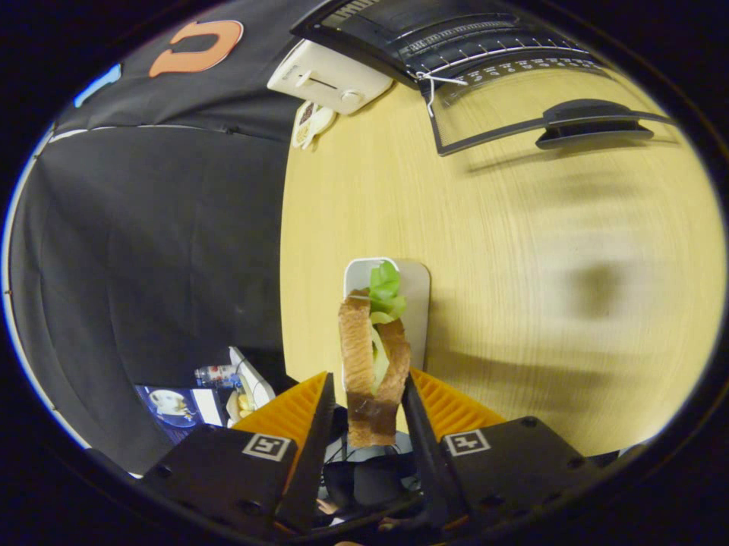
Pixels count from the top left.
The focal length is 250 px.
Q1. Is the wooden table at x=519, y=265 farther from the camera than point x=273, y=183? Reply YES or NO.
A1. NO

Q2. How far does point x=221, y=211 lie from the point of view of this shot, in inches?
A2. about 28.7in

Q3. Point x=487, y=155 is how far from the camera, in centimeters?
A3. about 18.0cm

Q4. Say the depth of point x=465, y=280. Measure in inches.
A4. about 7.9in

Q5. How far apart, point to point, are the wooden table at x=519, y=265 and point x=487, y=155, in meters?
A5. about 0.116m

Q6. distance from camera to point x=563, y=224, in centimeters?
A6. about 13.5cm

